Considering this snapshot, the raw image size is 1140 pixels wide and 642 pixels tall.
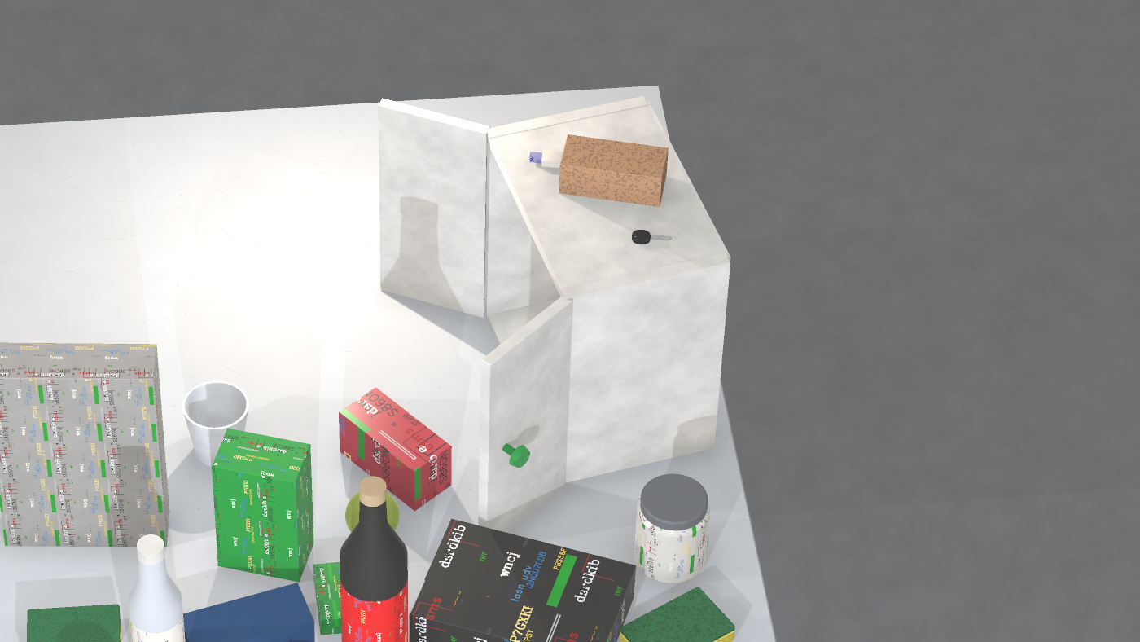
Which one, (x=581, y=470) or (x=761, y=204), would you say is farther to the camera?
(x=761, y=204)

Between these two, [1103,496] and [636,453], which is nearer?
[636,453]

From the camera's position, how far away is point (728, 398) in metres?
5.563

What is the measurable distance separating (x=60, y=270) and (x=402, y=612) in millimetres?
798

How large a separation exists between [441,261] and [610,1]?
1.875 meters

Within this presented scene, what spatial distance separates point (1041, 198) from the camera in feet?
19.370

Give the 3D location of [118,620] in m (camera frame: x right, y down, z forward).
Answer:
(-0.519, 0.344, 4.073)

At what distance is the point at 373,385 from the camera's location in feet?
14.400

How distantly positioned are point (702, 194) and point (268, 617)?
6.493 feet

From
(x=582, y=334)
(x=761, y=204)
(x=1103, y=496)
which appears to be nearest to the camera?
(x=582, y=334)

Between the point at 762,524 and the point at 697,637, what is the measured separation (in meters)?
1.300

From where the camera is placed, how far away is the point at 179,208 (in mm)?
4600

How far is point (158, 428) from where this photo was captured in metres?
4.062

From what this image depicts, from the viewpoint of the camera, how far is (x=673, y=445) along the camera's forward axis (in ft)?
14.119

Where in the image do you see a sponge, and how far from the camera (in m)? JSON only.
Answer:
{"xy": [681, 622], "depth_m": 4.107}

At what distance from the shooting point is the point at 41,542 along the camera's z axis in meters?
4.185

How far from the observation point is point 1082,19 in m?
6.226

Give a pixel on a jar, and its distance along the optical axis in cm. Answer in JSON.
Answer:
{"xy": [672, 528], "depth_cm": 410.8}

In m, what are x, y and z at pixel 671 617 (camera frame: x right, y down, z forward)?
(0.118, 0.344, 4.110)
